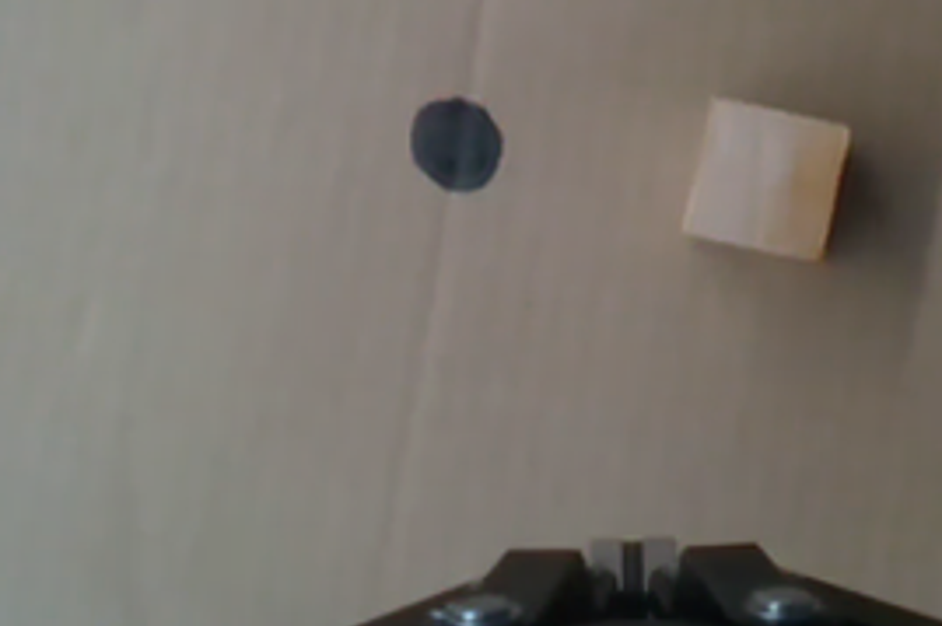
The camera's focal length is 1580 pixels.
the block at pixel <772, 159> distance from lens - 13.8 inches
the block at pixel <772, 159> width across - 1.2 inches
